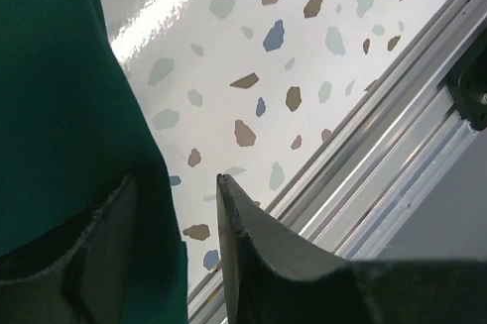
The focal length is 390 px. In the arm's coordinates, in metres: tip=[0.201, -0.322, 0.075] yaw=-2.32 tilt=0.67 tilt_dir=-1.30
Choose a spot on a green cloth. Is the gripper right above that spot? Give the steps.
Green cloth: at (9, 122)
Where the gripper would land: (154, 154)
Gap right in the image ≈ -0.058 m
Gap up in the image ≈ 0.016 m
Image right, in the arm's axes = (cos(yaw), sin(yaw)) = (cos(-2.32), sin(-2.32)) = (-0.681, -0.732)
Image up, in the arm's axes = (-sin(yaw), cos(yaw)) = (0.732, -0.681)
Move = gap right × image right + gap up × image up = -0.058 × (-0.681, -0.732) + 0.016 × (0.732, -0.681) = (0.051, 0.032) m
Target = tip + move = (0.201, -0.322) + (0.051, 0.032) = (0.252, -0.290) m
Distance to move = √(0.051² + 0.032²) = 0.060 m
Lined up (within 0.02 m)? 0.060 ≥ 0.02, so no
